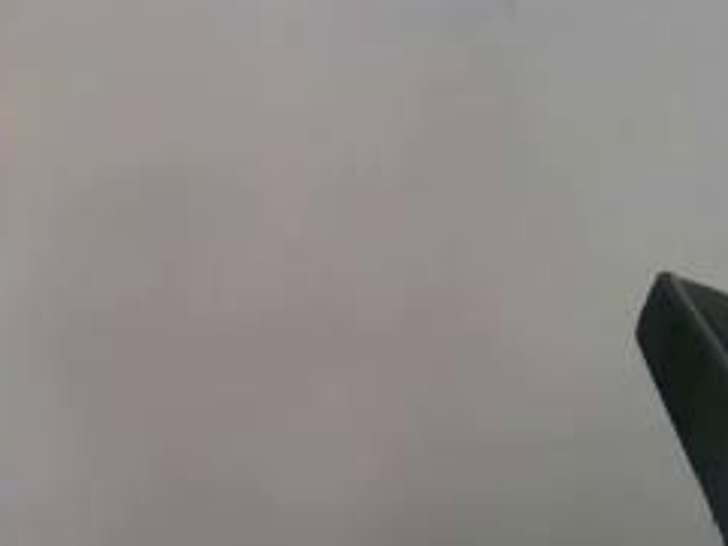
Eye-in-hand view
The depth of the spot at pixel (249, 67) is 36.0 cm.
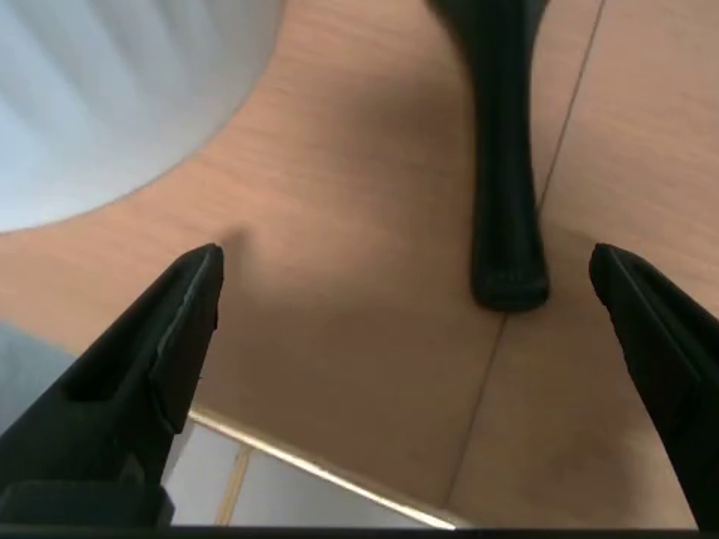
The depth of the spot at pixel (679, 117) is 19.0 cm.
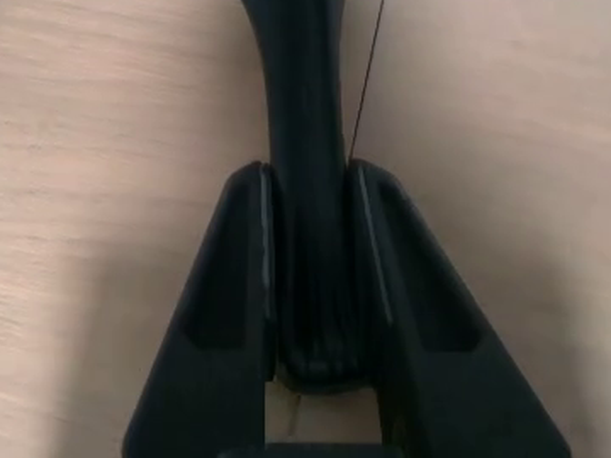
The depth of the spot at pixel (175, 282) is 14.9 cm.
